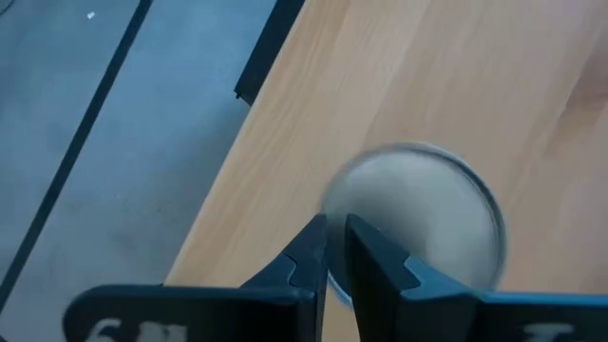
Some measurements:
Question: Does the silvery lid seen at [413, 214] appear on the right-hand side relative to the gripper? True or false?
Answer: True.

